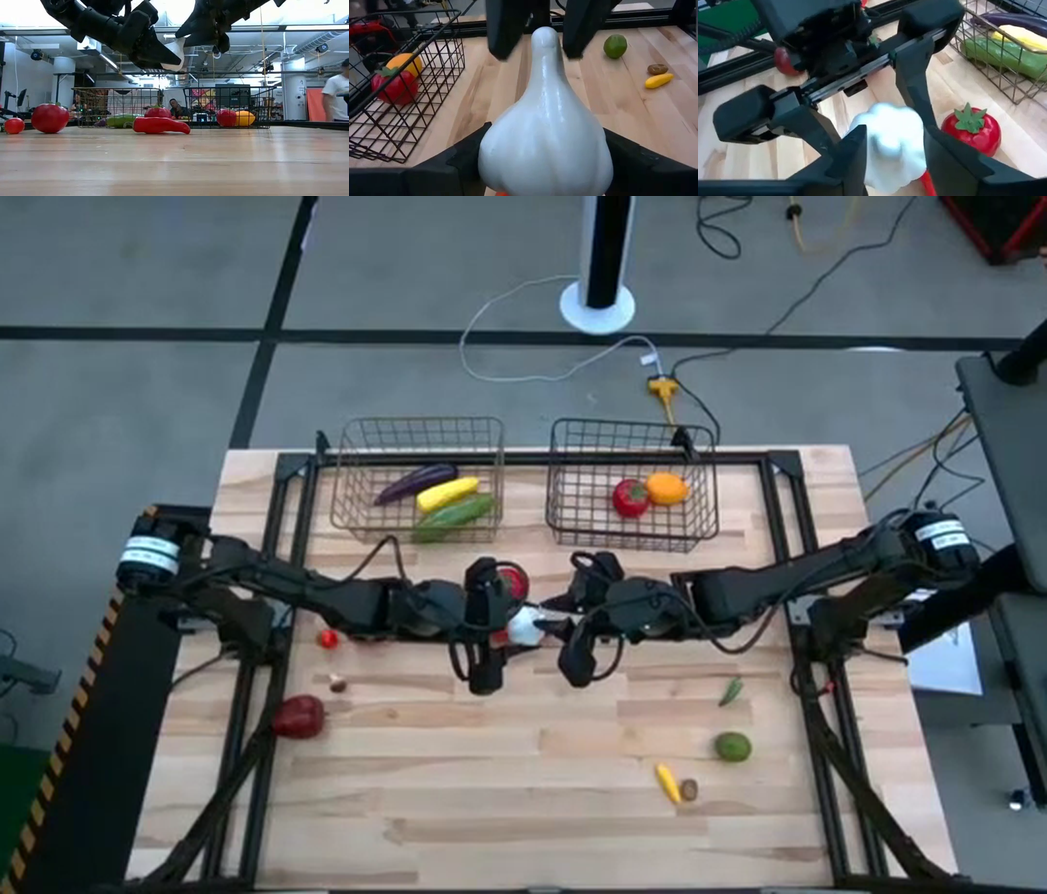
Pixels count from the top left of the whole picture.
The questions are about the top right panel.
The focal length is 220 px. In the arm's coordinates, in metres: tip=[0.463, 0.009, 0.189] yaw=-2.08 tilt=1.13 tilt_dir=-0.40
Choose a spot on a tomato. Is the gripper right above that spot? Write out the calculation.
Tomato: pixel (972, 129)
Going straight down, the gripper lands at: (906, 157)
Error right in the picture ≈ 0.069 m
Error up in the picture ≈ 0.082 m
Picture right, in the arm's axes = (cos(yaw), sin(yaw)) = (cos(-2.08), sin(-2.08)) = (-0.487, -0.873)
Picture up, in the arm's axes = (-sin(yaw), cos(yaw)) = (0.873, -0.487)
Move = error right × picture right + error up × picture up = 0.069 × (-0.487, -0.873) + 0.082 × (0.873, -0.487) = (0.038, -0.100) m
New position = tip + move = (0.463, 0.009) + (0.038, -0.100) = (0.501, -0.091) m
Distance to move = √(0.038² + (-0.100)²) = 0.107 m
Lined up (within 0.02 m)? 0.107 ≥ 0.02, so no
